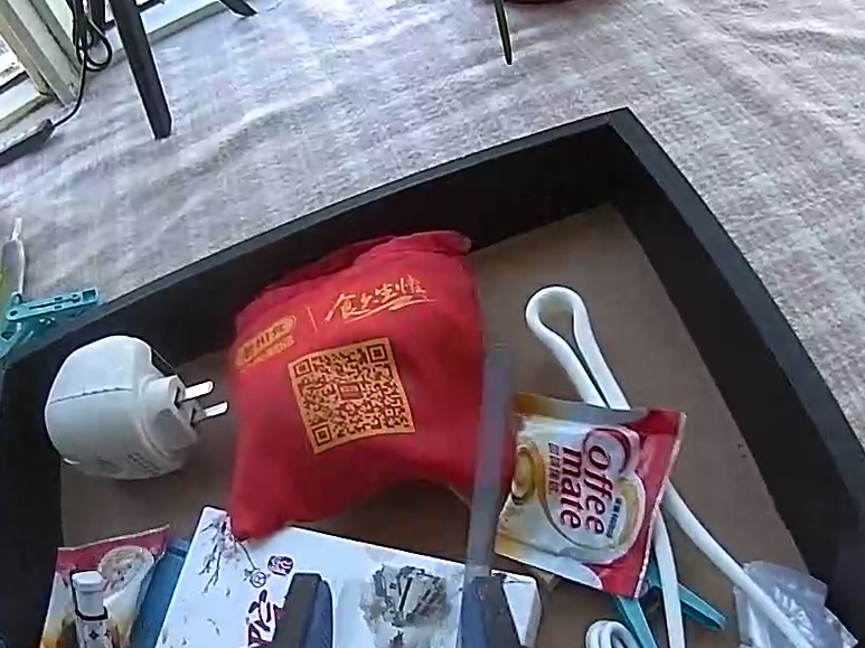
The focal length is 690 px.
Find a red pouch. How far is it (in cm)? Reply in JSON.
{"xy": [351, 394], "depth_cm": 22.7}
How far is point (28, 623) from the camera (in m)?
0.244
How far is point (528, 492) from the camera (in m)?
0.222
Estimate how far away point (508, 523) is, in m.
0.223
